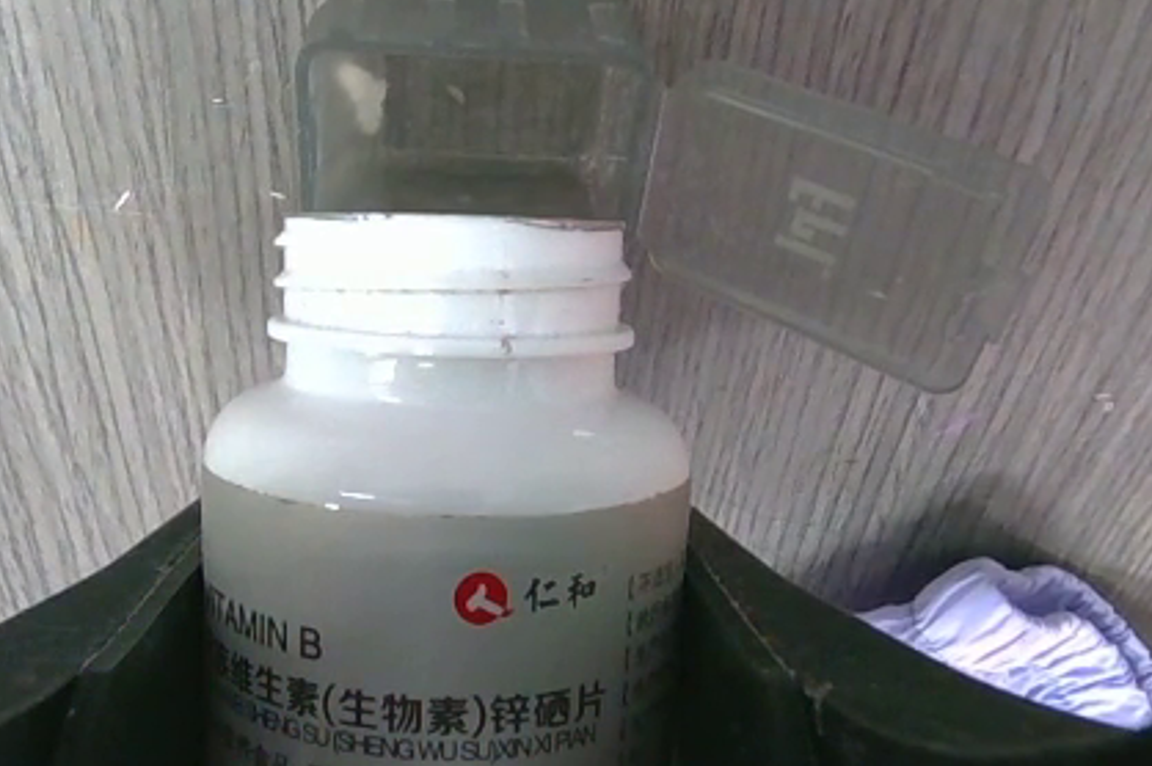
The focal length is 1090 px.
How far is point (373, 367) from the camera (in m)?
0.097
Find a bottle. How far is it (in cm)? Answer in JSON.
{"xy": [447, 516], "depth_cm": 9.0}
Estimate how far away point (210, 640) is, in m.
0.106
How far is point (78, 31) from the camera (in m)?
0.134
